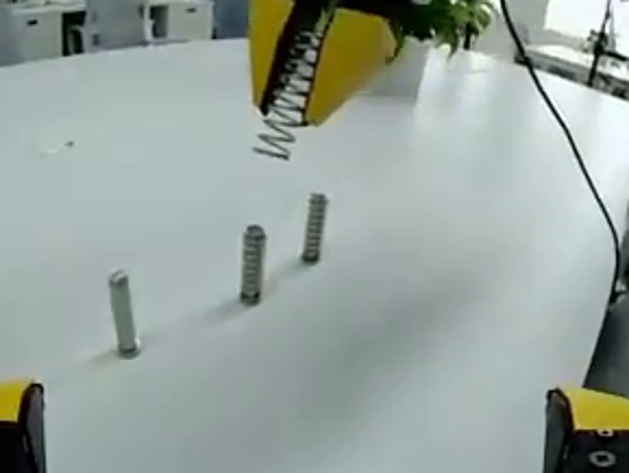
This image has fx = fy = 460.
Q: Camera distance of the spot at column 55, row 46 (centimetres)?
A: Roughly 232.4 cm.
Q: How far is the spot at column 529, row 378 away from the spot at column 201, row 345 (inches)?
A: approx 8.6 in
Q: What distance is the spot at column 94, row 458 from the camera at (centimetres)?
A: Close to 19.7 cm.
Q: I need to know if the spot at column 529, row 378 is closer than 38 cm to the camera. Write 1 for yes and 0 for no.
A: 1
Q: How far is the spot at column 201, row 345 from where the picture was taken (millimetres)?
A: 281 mm.
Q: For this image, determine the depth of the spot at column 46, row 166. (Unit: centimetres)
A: 45.7 cm.
